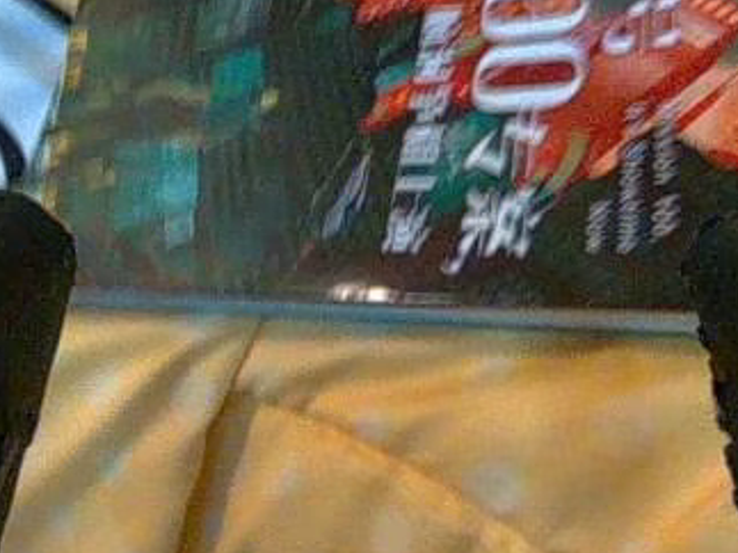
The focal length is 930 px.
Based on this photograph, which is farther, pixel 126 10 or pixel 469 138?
pixel 126 10

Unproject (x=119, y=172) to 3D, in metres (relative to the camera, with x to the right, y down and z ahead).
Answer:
(-0.063, -0.026, 0.229)

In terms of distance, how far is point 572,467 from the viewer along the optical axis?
0.177 metres

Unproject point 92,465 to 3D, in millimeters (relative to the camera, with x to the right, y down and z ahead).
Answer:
(-66, 45, 225)

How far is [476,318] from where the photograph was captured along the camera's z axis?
0.183m

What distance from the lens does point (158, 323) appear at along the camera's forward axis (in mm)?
219

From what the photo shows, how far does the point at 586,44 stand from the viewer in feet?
0.626

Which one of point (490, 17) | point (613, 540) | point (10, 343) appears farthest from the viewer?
point (490, 17)

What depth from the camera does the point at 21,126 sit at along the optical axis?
0.258m

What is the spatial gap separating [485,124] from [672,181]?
0.133 ft

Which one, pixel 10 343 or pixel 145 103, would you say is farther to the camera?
pixel 145 103

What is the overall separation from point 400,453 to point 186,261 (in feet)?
0.212

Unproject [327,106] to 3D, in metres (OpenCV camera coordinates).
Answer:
(-0.010, -0.039, 0.212)

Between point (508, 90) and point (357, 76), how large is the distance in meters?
0.037

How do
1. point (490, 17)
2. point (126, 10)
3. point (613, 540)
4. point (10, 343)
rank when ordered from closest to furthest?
point (10, 343)
point (613, 540)
point (490, 17)
point (126, 10)

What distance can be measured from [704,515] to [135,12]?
0.184m

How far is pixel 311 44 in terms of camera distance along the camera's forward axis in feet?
0.724

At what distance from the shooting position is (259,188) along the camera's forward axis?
0.211 meters

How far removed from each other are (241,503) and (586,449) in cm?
8.0

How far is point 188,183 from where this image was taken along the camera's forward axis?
220 mm

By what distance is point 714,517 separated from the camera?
0.535 ft
